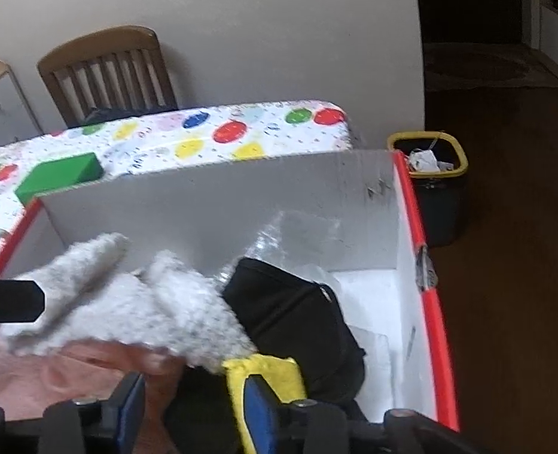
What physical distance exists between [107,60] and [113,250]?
3.785ft

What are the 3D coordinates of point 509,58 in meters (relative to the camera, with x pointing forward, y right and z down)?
(2.313, 1.427, -1.035)

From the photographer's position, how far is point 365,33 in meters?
1.13

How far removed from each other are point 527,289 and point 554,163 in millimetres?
730

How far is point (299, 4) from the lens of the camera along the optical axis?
109.0 cm

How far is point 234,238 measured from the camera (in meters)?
0.32

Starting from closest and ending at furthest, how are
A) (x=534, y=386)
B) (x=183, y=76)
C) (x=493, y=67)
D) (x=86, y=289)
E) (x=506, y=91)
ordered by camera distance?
1. (x=86, y=289)
2. (x=534, y=386)
3. (x=183, y=76)
4. (x=506, y=91)
5. (x=493, y=67)

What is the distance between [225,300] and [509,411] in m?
0.95

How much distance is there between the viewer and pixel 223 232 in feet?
1.04

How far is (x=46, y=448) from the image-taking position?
0.07 m

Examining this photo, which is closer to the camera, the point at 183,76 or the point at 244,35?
the point at 244,35

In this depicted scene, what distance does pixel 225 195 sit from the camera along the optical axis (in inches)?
11.81

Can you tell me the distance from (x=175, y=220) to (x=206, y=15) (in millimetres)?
990

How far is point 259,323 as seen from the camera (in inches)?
9.15

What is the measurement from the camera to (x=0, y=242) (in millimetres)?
455

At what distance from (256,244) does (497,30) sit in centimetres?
282.9

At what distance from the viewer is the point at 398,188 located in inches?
10.44

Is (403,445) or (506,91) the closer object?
(403,445)

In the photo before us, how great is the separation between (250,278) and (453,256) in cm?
116.7

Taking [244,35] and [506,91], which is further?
[506,91]

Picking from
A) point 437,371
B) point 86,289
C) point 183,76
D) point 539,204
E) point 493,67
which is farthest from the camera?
point 493,67

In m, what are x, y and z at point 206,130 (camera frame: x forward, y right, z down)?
(0.549, -0.088, -0.123)

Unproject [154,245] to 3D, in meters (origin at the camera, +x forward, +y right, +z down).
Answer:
(0.330, -0.094, 0.014)
